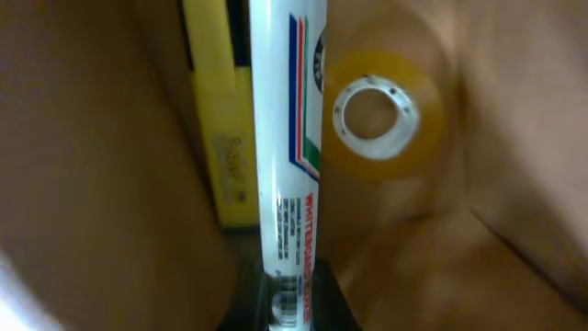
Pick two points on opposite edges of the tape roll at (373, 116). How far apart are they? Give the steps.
Real span: about 6.2 cm
Opposite edges: (384, 51), (384, 179)
Span in pixels = 179 - 51 = 128 px
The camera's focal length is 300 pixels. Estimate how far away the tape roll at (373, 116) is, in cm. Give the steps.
Distance from the camera = focal length * real span / span in pixels = 300 * 6.2 / 128 = 14.5 cm
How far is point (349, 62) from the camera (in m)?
0.130
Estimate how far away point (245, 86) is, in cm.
12.4
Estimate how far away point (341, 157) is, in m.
0.147
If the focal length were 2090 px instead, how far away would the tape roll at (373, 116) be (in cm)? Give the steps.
Distance from the camera = focal length * real span / span in pixels = 2090 * 6.2 / 128 = 101.2 cm
